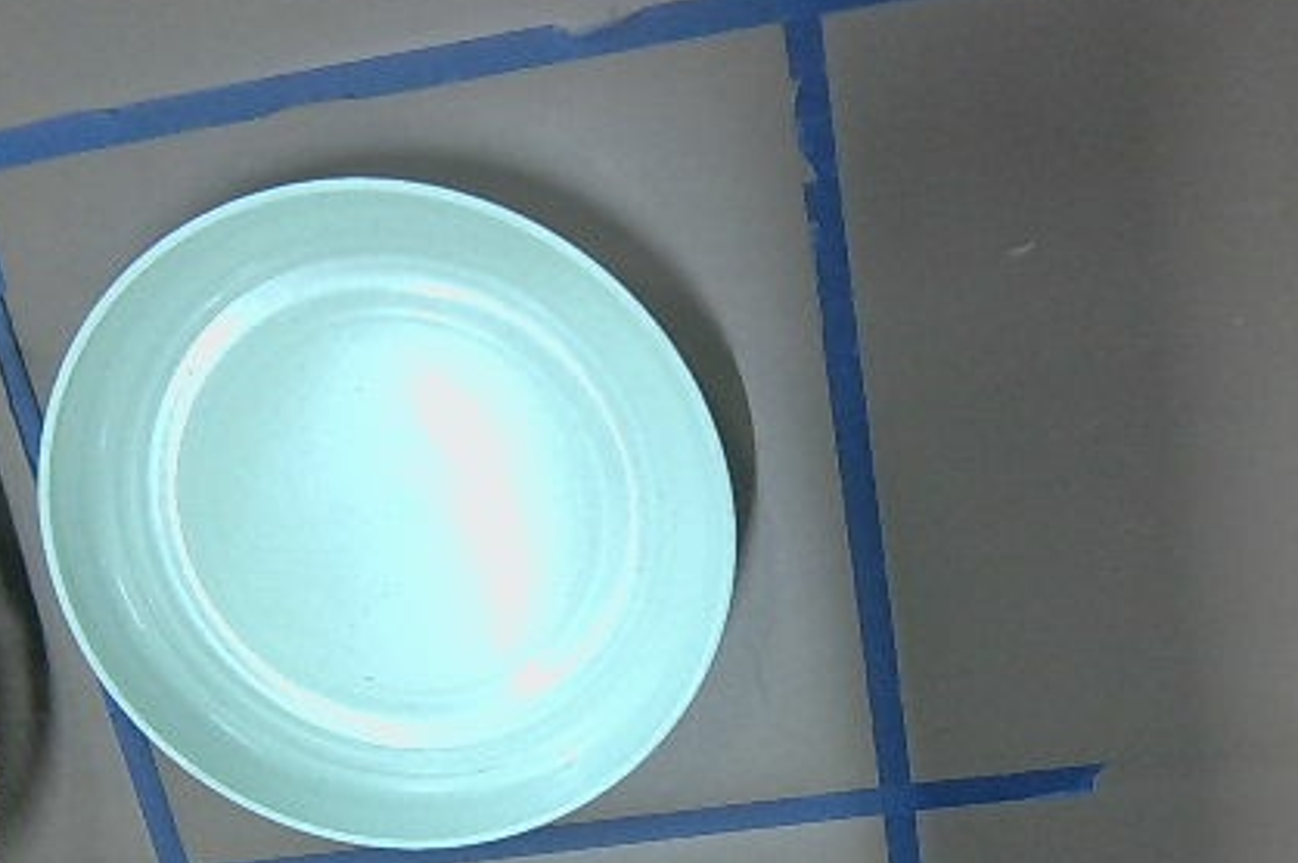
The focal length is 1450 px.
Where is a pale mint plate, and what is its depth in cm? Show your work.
Location: (389, 526)
Edge pixels: (41, 513), (731, 513)
Size in pixels = 731 - 41 = 690 px
True size: about 19.6 cm
Distance = focal length * true size / size in pixels = 1450 * 19.6 / 690 = 41.2 cm
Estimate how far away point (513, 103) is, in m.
0.386
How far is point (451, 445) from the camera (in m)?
0.415
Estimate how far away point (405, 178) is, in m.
0.396
